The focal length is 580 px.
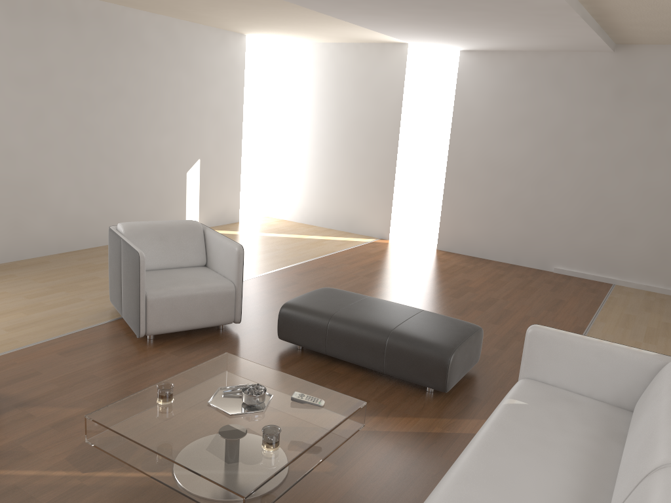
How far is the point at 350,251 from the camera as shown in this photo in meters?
7.22

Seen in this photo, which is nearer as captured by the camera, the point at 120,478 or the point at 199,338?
the point at 120,478

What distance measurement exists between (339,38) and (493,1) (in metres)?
3.69

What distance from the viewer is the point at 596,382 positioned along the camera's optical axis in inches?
113

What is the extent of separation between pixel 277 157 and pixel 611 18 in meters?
5.09

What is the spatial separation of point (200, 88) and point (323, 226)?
259 cm

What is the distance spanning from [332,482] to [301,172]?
639 cm

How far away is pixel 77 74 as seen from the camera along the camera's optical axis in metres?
5.91

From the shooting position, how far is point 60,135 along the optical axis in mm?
5876

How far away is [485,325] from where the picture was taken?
491 centimetres

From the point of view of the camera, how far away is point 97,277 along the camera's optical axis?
5.41m

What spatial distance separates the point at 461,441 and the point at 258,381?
113 cm

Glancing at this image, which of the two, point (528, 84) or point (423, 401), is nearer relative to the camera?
point (423, 401)

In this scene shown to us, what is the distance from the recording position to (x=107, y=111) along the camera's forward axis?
629 cm

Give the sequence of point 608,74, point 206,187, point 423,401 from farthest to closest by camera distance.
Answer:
point 206,187 → point 608,74 → point 423,401

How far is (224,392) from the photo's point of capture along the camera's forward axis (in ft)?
9.08

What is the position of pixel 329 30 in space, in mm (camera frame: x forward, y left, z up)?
(6856, 73, 2609)

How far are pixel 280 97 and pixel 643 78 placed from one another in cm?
478

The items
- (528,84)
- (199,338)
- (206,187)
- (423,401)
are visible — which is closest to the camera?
(423,401)

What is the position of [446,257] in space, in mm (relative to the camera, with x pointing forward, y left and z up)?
(7263, -1388, -78)

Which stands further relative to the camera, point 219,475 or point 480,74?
point 480,74

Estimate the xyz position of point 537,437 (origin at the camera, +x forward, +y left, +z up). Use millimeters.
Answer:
(2454, -854, -787)

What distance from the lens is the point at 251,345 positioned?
413 cm
